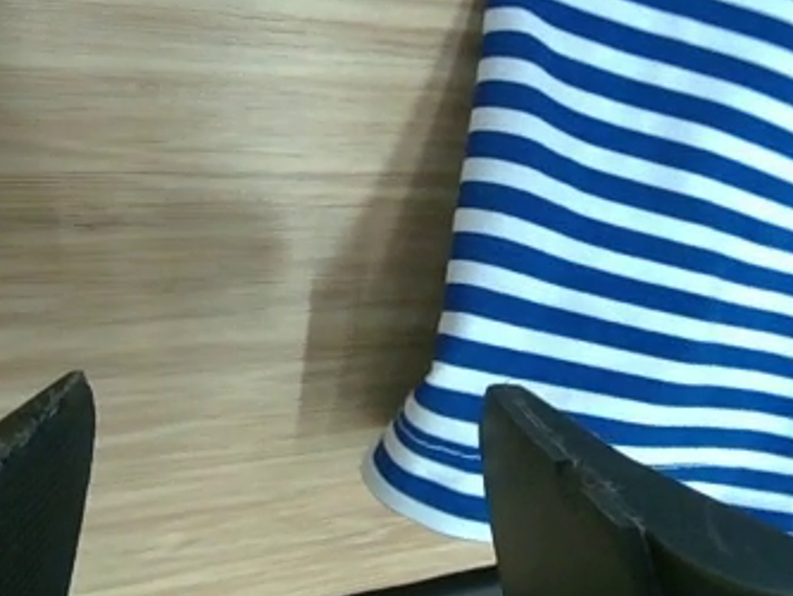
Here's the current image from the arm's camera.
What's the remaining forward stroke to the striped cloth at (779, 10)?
8.8 centimeters.

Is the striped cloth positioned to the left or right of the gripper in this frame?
Right.

